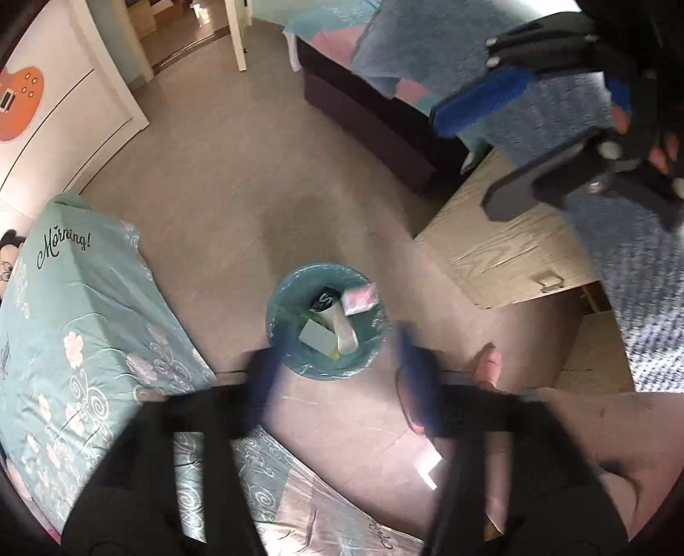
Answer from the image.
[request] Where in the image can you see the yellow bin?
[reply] This photo doesn't show any yellow bin.
[request] Distance of the round teal trash bin from the lens (cm)?
[reply] It's 67.9 cm away.
[request] Of the spot at 316,122 and the spot at 168,279, which sits deeper in the scene?
[reply] The spot at 316,122 is deeper.
[request] Where in the image do you see a wooden cabinet, and how far from the camera (in cm)?
[reply] 508,252, 52.3 cm
[request] Give the pixel coordinates of the pink wrapper.
[reply] 361,298
